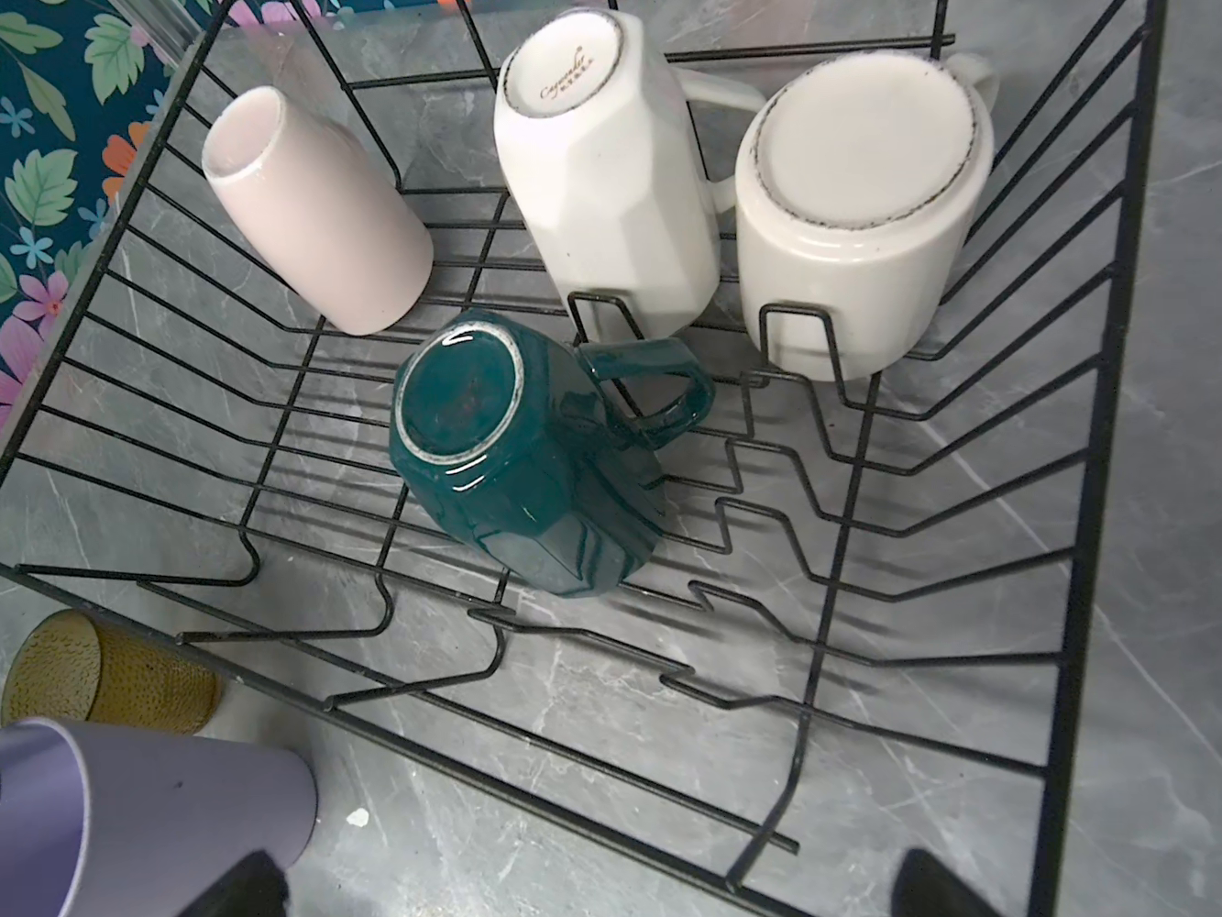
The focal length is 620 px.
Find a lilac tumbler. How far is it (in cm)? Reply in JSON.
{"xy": [128, 813], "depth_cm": 23.0}
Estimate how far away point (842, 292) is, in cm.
21.7
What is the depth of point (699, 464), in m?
0.307
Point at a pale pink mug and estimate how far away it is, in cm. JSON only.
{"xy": [317, 210], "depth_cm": 30.8}
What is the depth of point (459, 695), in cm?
32.4
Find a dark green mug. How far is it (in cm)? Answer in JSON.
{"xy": [525, 466], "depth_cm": 19.3}
